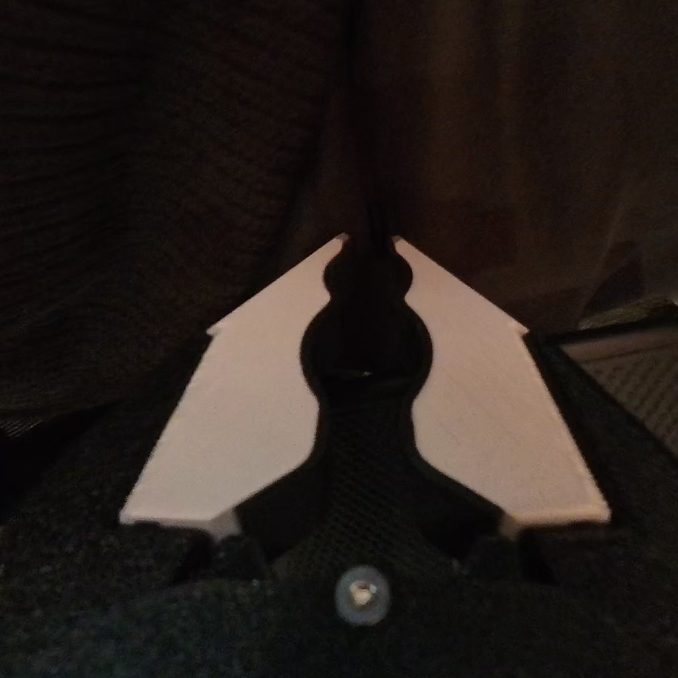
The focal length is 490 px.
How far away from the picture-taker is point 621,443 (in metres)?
0.073

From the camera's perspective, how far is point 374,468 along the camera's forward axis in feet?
0.480

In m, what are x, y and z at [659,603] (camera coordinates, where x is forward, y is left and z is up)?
(0.056, -0.037, -0.030)

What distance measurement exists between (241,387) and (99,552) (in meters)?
0.030

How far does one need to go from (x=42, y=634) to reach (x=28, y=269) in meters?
0.077

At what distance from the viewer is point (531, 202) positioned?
0.130m

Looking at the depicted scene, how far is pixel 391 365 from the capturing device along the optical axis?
0.504 feet

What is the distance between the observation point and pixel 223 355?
0.093m

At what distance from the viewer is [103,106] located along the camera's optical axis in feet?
0.321

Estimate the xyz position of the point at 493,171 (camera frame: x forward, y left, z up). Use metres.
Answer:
(0.127, -0.043, 0.047)

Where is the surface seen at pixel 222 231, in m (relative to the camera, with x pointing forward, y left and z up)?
(0.131, 0.031, 0.029)

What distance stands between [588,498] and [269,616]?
4.3 cm

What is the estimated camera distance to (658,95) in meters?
0.116

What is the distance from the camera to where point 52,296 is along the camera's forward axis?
12.1 cm

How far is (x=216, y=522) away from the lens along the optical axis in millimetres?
67
